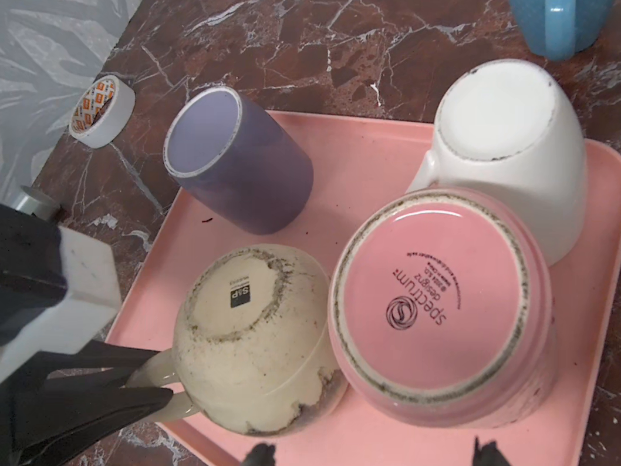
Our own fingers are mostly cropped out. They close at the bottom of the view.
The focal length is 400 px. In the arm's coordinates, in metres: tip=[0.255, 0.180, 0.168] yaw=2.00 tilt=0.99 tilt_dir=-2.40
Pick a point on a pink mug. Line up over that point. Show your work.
Pink mug: pixel (428, 307)
Going straight down, the gripper lands at: (482, 449)
Offset right in the picture ≈ 0.006 m (as if seen from straight overhead; perspective puts the point's pixel left of the landing spot)
Offset up in the picture ≈ 0.045 m
Picture right, in the arm's axes = (cos(yaw), sin(yaw)) = (cos(2.00), sin(2.00)) = (-0.416, 0.909)
Picture up, in the arm's axes = (-sin(yaw), cos(yaw)) = (-0.909, -0.416)
Move = offset right × picture right + offset up × picture up = 0.006 × (-0.416, 0.909) + 0.045 × (-0.909, -0.416) = (-0.043, -0.013) m
New position = tip + move = (0.255, 0.180) + (-0.043, -0.013) = (0.212, 0.167) m
Length of the move = √((-0.043)² + (-0.013)²) = 0.045 m
Lined up already (within 0.02 m)? 0.045 ≥ 0.02, so no
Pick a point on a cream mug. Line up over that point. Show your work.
Cream mug: pixel (246, 345)
Going straight down, the gripper lands at: (482, 449)
Offset right in the picture ≈ -0.090 m
Offset up in the picture ≈ 0.043 m
Picture right, in the arm's axes = (cos(yaw), sin(yaw)) = (cos(2.00), sin(2.00)) = (-0.416, 0.909)
Picture up, in the arm's axes = (-sin(yaw), cos(yaw)) = (-0.909, -0.416)
Move = offset right × picture right + offset up × picture up = -0.090 × (-0.416, 0.909) + 0.043 × (-0.909, -0.416) = (-0.002, -0.100) m
New position = tip + move = (0.255, 0.180) + (-0.002, -0.100) = (0.253, 0.080) m
Length of the move = √((-0.002)² + (-0.100)²) = 0.100 m
Lined up already (within 0.02 m)? 0.100 ≥ 0.02, so no
